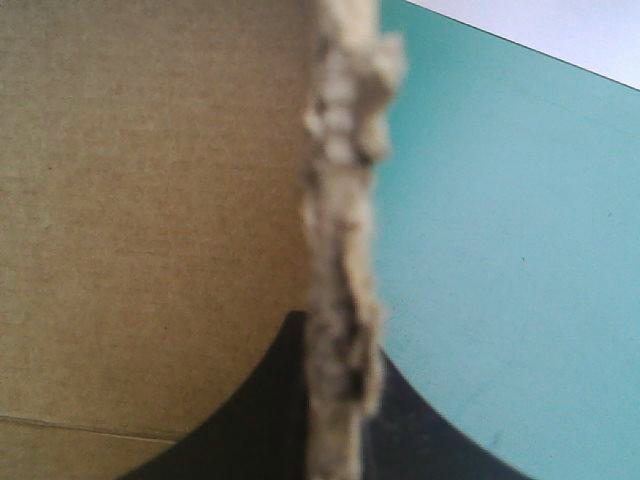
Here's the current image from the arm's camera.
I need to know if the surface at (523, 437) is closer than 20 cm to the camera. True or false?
False
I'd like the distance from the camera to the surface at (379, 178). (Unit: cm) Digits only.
47.4
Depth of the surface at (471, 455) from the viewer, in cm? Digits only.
6.6
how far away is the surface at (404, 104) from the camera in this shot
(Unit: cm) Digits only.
50.6
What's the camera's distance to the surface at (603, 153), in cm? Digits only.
46.5
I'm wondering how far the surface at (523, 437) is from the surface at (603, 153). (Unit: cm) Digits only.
26.7
